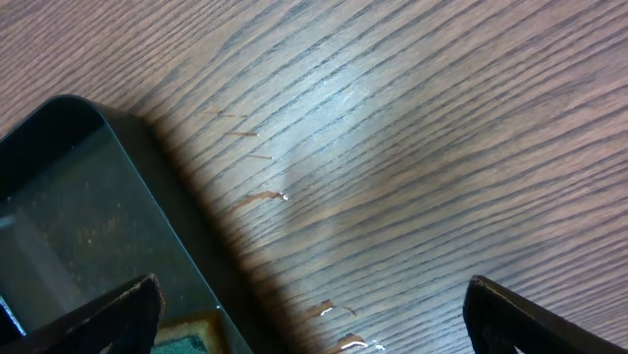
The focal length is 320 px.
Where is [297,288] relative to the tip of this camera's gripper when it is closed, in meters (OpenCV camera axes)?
(-0.008, 0.035, 0.102)

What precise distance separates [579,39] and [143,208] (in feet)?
0.853

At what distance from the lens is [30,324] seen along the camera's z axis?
0.754 feet

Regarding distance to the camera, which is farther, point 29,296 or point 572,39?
point 29,296

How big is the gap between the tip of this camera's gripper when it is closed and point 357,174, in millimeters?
98

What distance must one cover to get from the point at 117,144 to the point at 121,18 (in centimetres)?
7.6

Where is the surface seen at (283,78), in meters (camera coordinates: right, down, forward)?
(-0.016, -0.055, 0.181)

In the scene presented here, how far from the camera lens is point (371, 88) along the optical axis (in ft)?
0.572

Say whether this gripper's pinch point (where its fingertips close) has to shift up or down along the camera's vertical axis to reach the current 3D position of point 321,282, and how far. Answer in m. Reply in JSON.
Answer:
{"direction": "down", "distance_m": 0.030}

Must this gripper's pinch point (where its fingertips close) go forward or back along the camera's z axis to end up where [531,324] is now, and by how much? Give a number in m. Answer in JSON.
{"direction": "back", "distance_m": 0.028}

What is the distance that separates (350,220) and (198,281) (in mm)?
106

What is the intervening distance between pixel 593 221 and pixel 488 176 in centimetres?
5.8

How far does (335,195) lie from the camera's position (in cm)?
18.6

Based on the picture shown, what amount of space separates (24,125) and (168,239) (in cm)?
9.6

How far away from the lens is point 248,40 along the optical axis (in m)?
0.181

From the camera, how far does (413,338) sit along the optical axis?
190 mm

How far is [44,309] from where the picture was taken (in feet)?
0.743

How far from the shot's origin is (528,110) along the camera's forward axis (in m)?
0.164

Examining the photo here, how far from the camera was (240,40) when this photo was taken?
182 mm

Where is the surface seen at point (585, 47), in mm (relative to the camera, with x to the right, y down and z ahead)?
(136, -63, 156)

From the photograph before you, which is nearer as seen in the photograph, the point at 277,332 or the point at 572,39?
the point at 572,39

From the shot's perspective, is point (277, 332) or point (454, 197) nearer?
point (454, 197)

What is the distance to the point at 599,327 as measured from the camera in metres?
0.173

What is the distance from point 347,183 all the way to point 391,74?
64mm

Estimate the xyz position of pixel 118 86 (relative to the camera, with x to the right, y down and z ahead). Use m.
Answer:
(-0.120, -0.056, 0.197)
